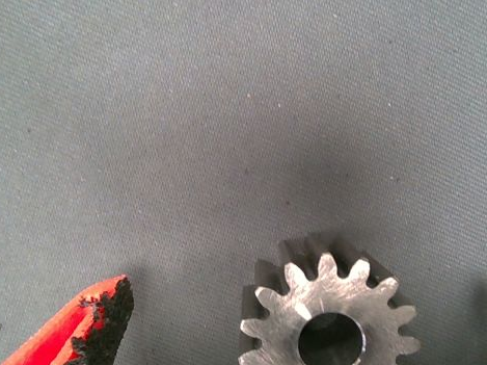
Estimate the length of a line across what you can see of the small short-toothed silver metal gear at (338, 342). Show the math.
True span: about 3.4 cm
Edges: (255, 318), (395, 360)
Span in pixels = sqrt((395 - 255)^2 + (360 - 318)^2) = 146 px
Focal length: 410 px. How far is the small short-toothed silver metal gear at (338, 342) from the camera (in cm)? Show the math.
Depth = focal length * true span / span in pixels = 410 * 3.4 / 146 = 9.5 cm
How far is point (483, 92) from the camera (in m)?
0.114
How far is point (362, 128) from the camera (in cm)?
11.3
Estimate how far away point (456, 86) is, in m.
0.114
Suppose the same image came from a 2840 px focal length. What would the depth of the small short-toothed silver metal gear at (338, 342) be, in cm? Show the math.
Depth = focal length * true span / span in pixels = 2840 * 3.4 / 146 = 66.1 cm
